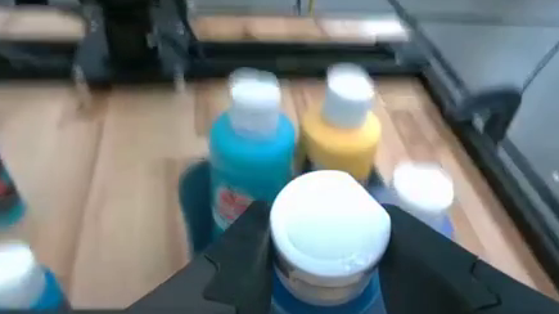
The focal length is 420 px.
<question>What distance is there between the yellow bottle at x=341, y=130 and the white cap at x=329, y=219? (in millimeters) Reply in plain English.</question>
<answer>Measured in 3D, the distance from the yellow bottle at x=341, y=130 to the white cap at x=329, y=219 is 153 mm.</answer>
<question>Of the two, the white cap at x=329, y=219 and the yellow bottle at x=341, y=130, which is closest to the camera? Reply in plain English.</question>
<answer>Between the white cap at x=329, y=219 and the yellow bottle at x=341, y=130, the one closer to the camera is the white cap.</answer>
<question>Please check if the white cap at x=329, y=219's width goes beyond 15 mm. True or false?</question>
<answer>True.</answer>
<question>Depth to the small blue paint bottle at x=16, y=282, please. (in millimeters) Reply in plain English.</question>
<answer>The range from the camera to the small blue paint bottle at x=16, y=282 is 200 mm.</answer>
